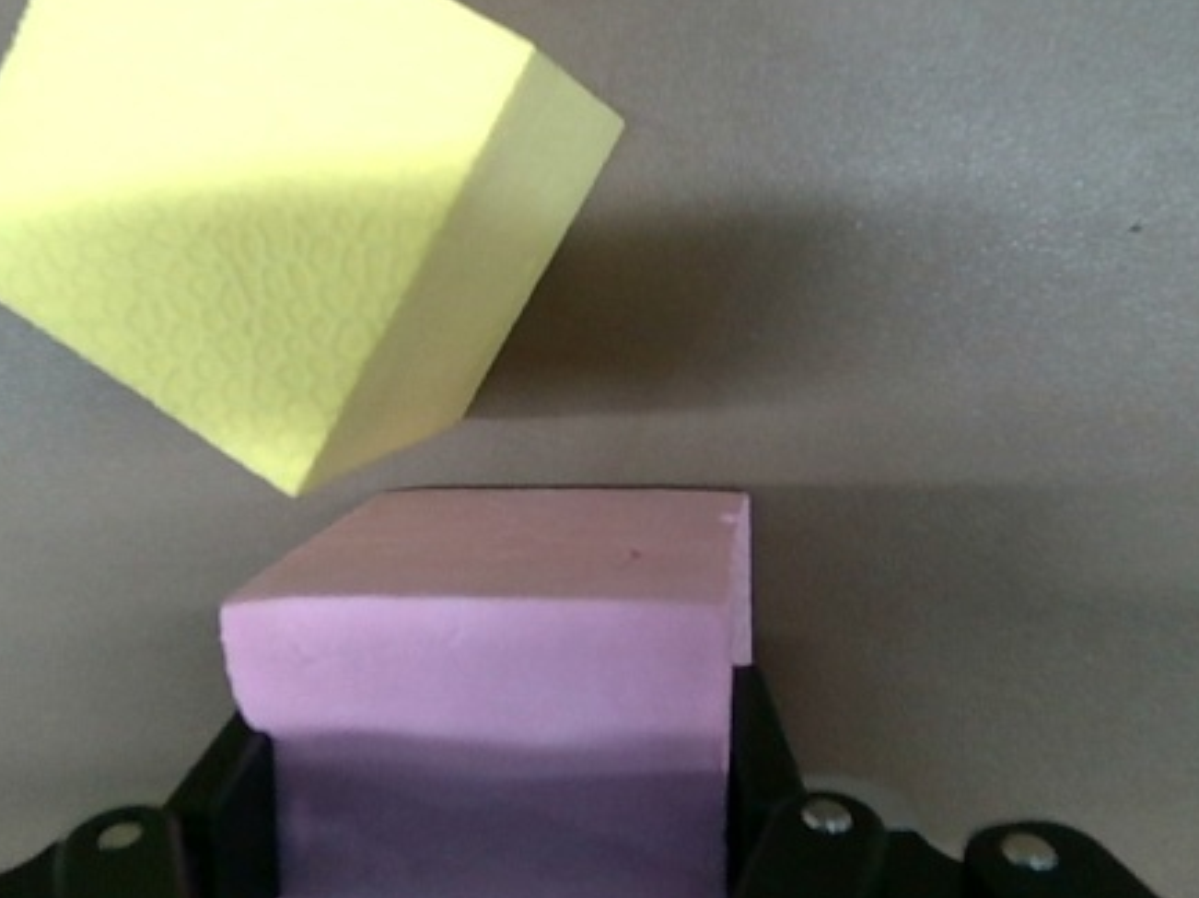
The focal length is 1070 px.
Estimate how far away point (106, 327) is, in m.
0.132
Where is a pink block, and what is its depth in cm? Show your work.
Pixel: (484, 675)
Edge pixels: (269, 734), (727, 734)
Size in pixels = 727 - 269 = 458 px
Physical size ≈ 5.8 cm
Depth = focal length · physical size / size in pixels = 1070 · 5.8 / 458 = 13.6 cm
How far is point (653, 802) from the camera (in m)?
0.127
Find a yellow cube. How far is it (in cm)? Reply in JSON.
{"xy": [272, 178], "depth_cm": 12.7}
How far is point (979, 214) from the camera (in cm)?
16.7
